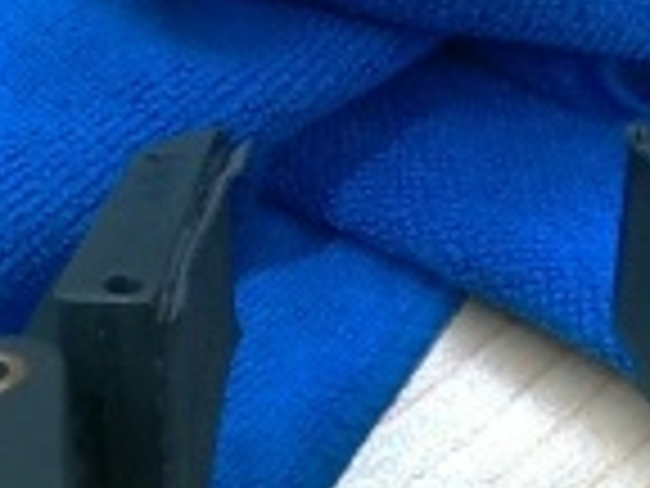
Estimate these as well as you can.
The distance of the cloth @ <318, 33> from pixel <47, 187> is about 4.6 cm.
Pixel <494, 445> lies at roughly 14.5 cm from the camera.
The image puts the cloth @ <318, 33> at a depth of 14.2 cm.
From the viewpoint of this photo, pixel <255, 246> is 15.8 cm away.
